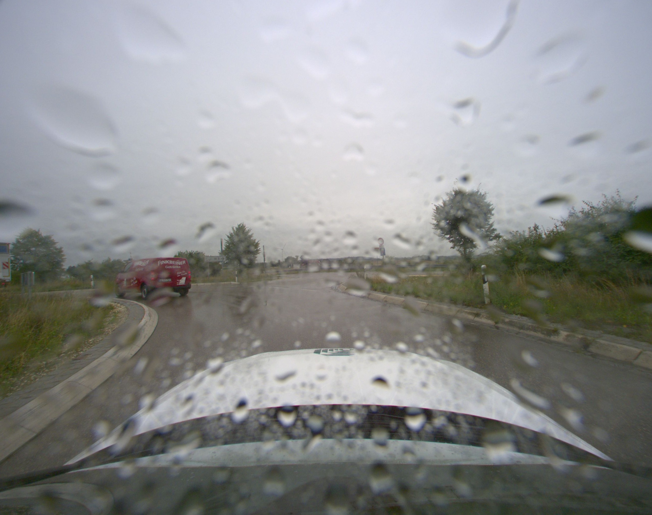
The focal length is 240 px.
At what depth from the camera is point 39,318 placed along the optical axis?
18.3ft

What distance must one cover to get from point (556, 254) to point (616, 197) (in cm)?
404

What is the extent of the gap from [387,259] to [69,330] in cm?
3287

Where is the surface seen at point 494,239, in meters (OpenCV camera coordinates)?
(7.97, -0.80, 11.83)

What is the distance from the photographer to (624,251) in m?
8.09

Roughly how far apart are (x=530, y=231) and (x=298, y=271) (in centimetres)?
3554

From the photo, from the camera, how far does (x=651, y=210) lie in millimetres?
9739

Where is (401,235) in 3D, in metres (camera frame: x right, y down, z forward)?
(5.61, -1.64, 19.39)

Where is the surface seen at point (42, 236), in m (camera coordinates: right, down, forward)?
(-30.21, -2.04, 25.58)

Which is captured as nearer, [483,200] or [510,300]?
[510,300]

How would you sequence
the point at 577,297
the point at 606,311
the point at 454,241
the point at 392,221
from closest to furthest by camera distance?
the point at 606,311, the point at 577,297, the point at 454,241, the point at 392,221

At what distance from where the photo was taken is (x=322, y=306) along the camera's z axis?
26.1ft

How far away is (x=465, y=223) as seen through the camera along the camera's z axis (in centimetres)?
1437

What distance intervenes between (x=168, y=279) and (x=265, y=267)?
14.0m

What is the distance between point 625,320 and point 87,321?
434 inches

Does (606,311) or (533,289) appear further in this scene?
(533,289)

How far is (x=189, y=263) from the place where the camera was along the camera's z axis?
12.0 metres

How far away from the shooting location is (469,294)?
22.0ft

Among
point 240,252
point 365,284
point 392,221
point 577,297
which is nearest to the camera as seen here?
point 577,297

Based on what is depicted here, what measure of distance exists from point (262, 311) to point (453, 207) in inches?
516

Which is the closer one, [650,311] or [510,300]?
[650,311]

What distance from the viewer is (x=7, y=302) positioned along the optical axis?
694 centimetres

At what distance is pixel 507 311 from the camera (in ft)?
18.3
